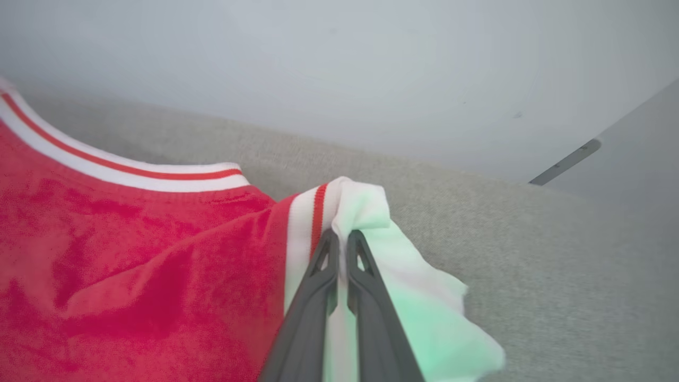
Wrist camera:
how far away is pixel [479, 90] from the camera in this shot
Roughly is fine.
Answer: Its depth is about 29 cm.
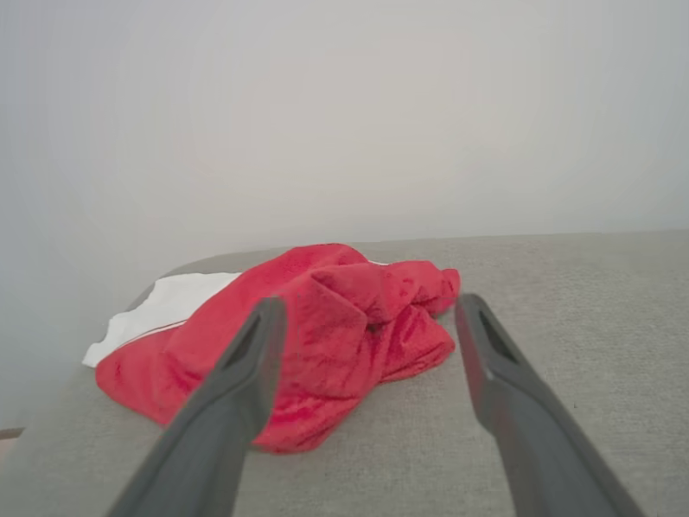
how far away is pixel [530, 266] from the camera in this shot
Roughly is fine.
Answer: Its depth is about 38 cm.
